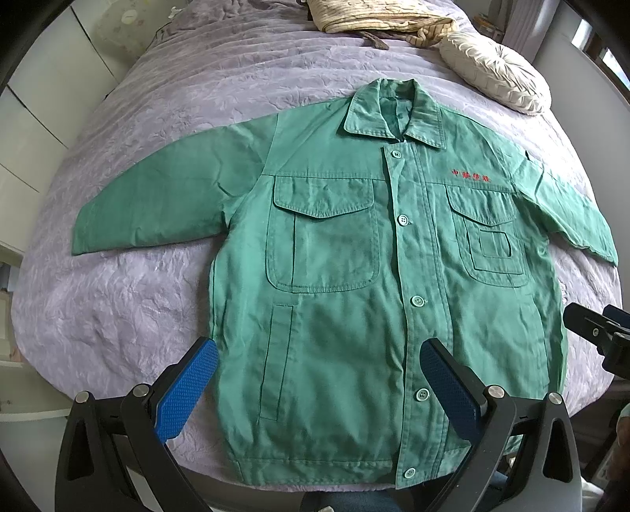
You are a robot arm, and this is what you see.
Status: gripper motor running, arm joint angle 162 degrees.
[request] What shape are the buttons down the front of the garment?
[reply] Round
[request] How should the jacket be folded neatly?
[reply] Fold the sleeves in, then fold it up from the hem
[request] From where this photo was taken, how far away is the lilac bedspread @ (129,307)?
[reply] It's 26.1 cm away.
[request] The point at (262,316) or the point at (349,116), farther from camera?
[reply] I think the point at (349,116).
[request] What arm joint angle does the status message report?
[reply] The arm joint angle is 162 degrees.
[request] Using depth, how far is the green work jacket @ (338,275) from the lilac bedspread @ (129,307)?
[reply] Estimated: 28.8 cm.
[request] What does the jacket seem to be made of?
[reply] Woven fabric
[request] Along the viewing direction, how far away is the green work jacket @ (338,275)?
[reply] Approximately 28.2 cm.
